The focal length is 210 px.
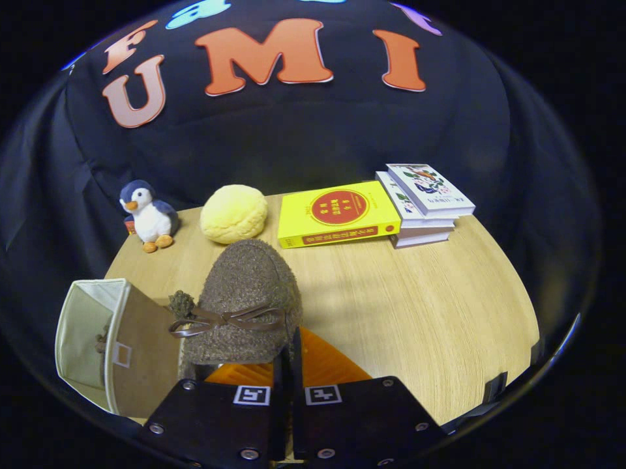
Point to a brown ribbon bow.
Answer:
[221,320]

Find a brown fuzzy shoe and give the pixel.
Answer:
[247,299]

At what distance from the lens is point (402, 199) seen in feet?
1.555

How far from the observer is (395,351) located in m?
0.282

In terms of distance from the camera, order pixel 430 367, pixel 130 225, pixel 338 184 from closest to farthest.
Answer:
pixel 430 367
pixel 130 225
pixel 338 184

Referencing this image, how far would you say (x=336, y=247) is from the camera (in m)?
0.466

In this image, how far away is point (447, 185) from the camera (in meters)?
0.475

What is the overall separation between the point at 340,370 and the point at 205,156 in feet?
2.408

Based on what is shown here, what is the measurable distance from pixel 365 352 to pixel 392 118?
66.9 centimetres

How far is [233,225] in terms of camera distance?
1.461 ft

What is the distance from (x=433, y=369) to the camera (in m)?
0.242

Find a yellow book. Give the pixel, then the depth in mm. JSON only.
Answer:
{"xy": [336, 213], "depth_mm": 474}

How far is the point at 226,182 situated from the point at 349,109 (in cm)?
48.1

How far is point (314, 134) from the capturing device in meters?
0.561

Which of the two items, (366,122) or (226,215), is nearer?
(226,215)

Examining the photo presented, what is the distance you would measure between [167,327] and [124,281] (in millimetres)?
131

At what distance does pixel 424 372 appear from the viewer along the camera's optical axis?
24.1cm

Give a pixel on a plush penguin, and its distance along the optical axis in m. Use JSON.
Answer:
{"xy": [149, 215], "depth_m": 0.459}

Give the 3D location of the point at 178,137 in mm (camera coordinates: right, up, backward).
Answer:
(-430, 378, -536)

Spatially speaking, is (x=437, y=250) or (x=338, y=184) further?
(x=338, y=184)

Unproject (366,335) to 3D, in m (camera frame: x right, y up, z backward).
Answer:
(0.094, -0.189, -0.310)
